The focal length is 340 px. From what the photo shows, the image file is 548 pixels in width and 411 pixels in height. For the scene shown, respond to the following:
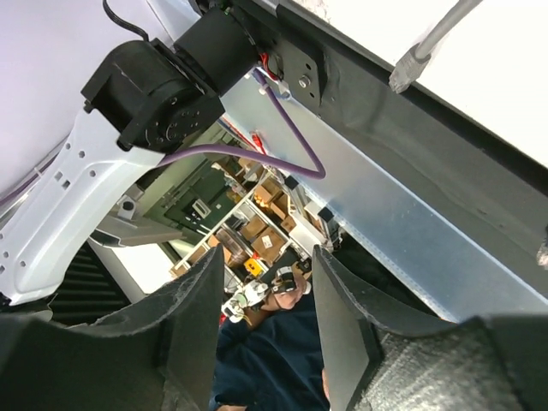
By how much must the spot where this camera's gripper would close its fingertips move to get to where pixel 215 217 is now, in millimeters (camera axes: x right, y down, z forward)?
(-795, 130, 4540)

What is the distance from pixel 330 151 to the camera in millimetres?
432

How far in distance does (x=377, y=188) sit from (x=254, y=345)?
0.722 metres

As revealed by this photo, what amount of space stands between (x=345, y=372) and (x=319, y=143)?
378 mm

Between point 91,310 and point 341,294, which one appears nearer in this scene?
point 341,294

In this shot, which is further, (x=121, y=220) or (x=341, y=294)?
(x=121, y=220)

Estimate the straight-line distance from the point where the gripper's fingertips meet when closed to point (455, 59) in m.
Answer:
0.135

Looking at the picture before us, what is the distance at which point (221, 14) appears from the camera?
11.33 inches

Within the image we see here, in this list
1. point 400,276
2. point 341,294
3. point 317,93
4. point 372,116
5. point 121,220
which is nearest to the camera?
point 341,294

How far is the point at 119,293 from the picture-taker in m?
4.140

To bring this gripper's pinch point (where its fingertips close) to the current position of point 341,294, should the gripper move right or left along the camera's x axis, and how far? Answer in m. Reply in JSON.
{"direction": "right", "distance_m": 0.021}

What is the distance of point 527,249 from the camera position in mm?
242

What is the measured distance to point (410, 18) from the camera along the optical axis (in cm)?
16.9

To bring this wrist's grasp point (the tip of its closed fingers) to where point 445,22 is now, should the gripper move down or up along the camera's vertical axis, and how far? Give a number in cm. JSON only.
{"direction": "up", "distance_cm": 10.3}

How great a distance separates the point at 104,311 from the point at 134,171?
12.961ft

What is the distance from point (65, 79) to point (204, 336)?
614 mm

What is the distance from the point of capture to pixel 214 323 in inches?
4.61

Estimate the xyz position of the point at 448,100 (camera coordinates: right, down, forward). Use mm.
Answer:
(103, -62, 194)

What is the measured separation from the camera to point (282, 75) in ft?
1.067

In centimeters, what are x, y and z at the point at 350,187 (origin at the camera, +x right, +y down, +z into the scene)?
(11.3, -2.8, 48.3)

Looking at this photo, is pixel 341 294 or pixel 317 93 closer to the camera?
pixel 341 294

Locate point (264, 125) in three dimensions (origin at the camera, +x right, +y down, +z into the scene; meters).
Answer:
(-0.015, -0.147, 0.610)

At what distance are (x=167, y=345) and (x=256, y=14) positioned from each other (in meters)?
0.278

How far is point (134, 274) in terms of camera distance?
14.877 ft

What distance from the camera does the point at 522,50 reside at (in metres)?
0.137

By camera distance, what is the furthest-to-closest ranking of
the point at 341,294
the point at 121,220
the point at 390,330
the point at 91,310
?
the point at 91,310 → the point at 121,220 → the point at 341,294 → the point at 390,330

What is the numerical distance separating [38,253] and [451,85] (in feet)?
1.098
